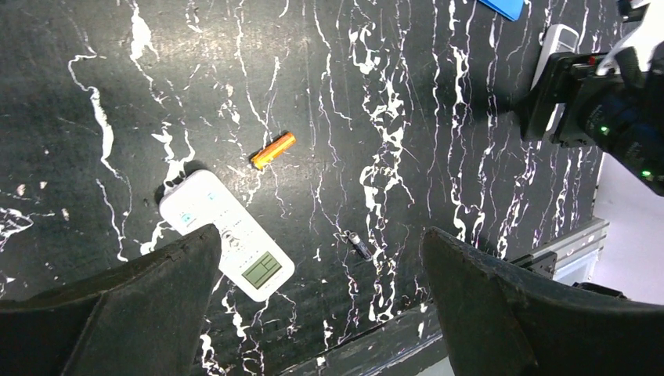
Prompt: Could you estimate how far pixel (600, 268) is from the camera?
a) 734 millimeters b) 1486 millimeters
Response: a

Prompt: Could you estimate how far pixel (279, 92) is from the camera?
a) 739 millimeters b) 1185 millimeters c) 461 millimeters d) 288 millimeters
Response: d

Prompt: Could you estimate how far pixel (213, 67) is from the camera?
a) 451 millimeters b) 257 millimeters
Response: b

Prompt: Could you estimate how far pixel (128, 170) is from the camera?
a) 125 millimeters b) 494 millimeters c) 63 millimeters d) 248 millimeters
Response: d

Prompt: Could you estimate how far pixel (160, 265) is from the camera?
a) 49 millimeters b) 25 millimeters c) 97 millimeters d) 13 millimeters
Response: c

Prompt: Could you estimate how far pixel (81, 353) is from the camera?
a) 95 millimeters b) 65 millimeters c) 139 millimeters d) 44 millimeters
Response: b

